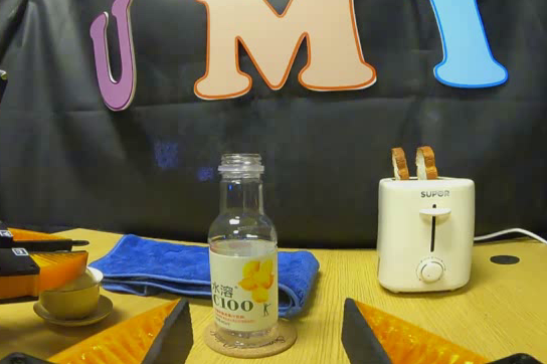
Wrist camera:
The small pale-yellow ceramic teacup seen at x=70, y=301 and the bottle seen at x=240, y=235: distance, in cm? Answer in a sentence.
The small pale-yellow ceramic teacup seen at x=70, y=301 and the bottle seen at x=240, y=235 are 20.6 cm apart.
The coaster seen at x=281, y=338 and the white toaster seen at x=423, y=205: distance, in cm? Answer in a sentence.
The coaster seen at x=281, y=338 and the white toaster seen at x=423, y=205 are 23.8 cm apart.
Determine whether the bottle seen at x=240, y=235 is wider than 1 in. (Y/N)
Y
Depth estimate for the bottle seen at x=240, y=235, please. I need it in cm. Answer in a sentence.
The bottle seen at x=240, y=235 is at a depth of 26.4 cm.
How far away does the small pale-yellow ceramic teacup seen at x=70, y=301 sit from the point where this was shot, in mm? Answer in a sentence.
From where the picture was taken, the small pale-yellow ceramic teacup seen at x=70, y=301 is about 255 mm away.
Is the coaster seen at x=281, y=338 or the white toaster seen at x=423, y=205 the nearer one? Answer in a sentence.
Comparing the coaster seen at x=281, y=338 with the white toaster seen at x=423, y=205, the nearer to the camera is the coaster.
